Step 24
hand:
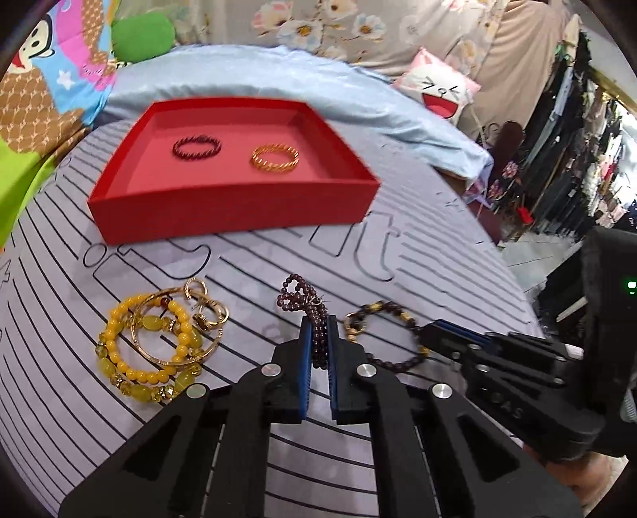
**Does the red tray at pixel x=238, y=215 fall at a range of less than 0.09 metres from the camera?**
no

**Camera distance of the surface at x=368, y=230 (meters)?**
0.239 metres.

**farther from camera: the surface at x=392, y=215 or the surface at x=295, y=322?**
The surface at x=392, y=215 is further.

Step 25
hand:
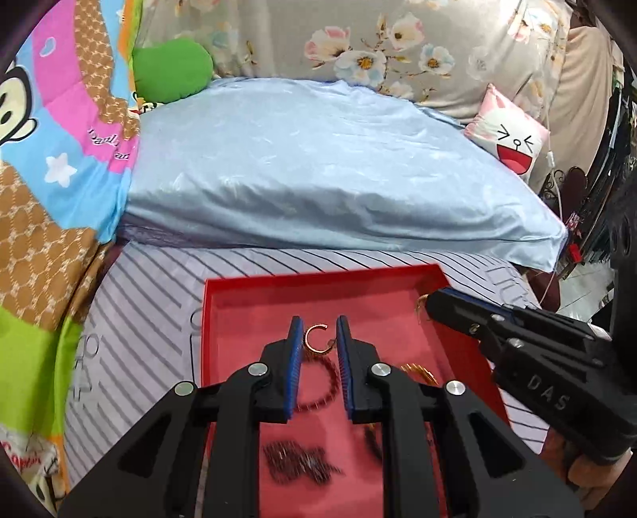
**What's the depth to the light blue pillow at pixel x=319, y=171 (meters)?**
I'd estimate 0.361 metres.

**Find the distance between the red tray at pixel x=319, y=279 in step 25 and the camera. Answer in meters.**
Roughly 0.224 metres from the viewpoint.

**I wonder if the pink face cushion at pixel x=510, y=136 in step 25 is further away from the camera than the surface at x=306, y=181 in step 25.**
yes

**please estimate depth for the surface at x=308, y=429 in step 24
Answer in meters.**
The camera is 0.119 metres from the surface at x=308, y=429 in step 24.

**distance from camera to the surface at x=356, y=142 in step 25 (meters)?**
0.472 metres or so.

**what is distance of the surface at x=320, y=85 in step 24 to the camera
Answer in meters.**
About 0.525 metres.

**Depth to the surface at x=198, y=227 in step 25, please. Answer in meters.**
Maybe 0.335 metres.

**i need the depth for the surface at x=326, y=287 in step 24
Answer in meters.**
Approximately 0.186 metres.

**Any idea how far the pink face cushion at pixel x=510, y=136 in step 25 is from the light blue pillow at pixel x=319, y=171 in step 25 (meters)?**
Close to 0.958 metres.

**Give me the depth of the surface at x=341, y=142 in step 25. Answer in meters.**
About 0.453 metres.

